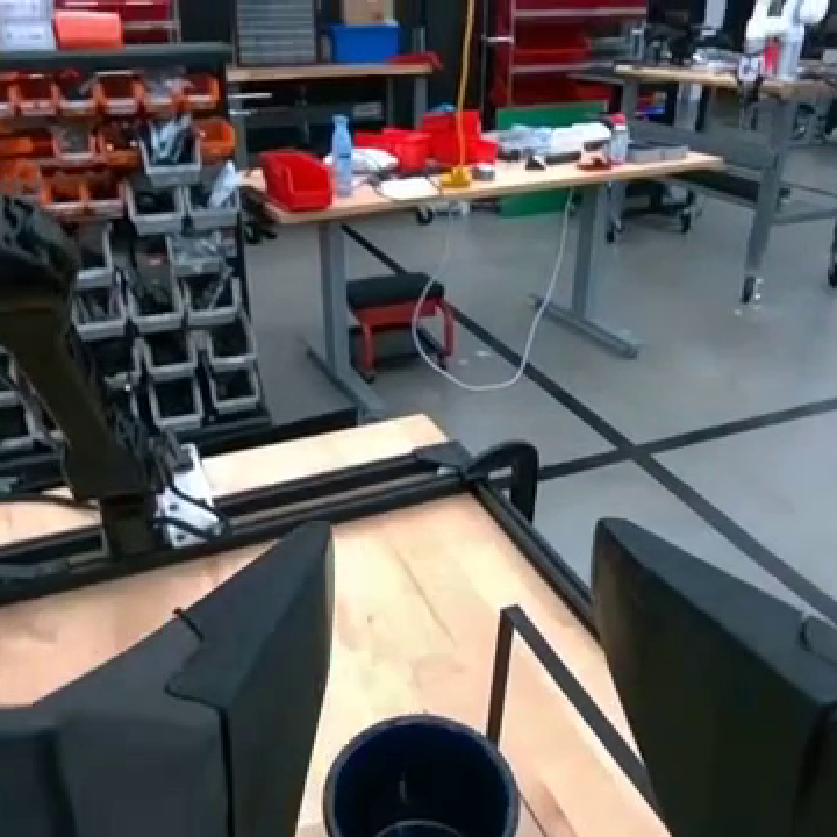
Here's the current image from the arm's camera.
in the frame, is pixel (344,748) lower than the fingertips yep
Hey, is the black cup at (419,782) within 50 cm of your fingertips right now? yep
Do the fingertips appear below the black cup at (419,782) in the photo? nope
